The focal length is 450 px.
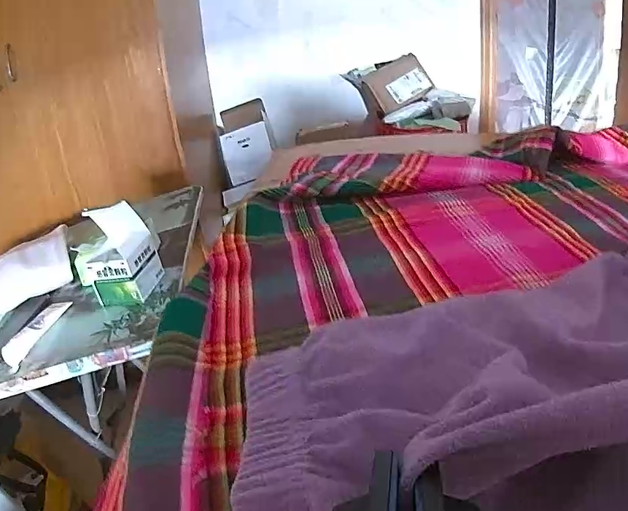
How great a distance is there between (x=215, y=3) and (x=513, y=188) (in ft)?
4.379

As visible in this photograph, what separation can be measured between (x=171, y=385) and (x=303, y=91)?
142.3 cm

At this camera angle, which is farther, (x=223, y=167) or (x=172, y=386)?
(x=223, y=167)

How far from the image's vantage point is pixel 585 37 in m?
1.667

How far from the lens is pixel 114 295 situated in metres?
0.618

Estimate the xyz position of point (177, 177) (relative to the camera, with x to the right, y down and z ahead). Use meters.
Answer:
(-0.336, -0.197, 1.055)

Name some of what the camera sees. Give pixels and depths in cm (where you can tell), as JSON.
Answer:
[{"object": "purple fleece garment", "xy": [592, 373]}, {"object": "plaid bedspread", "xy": [446, 227], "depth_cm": 39.1}]

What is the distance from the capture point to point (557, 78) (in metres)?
1.772

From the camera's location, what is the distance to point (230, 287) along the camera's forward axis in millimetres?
347

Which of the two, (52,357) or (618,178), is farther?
(52,357)

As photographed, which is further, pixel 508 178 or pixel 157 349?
pixel 508 178

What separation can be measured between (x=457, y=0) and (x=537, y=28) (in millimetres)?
562

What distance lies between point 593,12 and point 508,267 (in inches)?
81.86

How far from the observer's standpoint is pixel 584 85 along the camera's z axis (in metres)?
1.786

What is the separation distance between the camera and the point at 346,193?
453mm

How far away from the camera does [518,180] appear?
18.57 inches

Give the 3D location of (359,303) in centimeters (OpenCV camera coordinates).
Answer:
(3.2, 3.3, 30.9)

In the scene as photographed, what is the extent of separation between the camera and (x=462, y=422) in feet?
0.366
